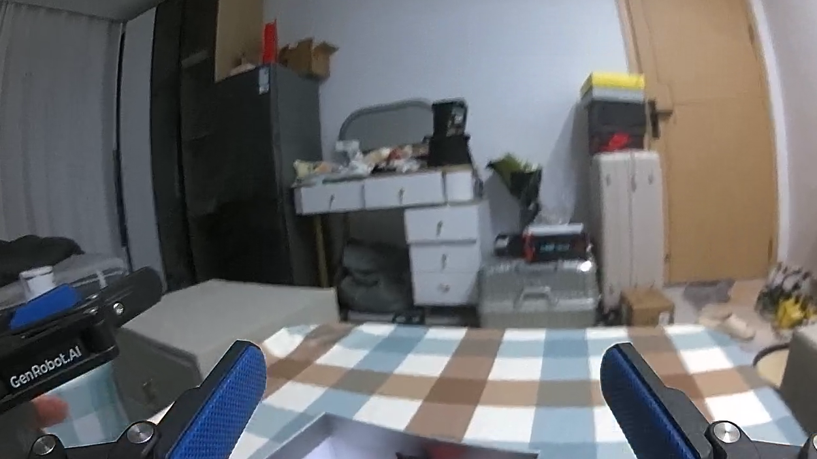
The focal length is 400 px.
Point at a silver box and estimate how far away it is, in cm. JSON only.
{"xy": [520, 294], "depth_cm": 151.9}
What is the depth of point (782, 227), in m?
1.72
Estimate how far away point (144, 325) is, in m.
0.57
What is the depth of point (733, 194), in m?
1.82
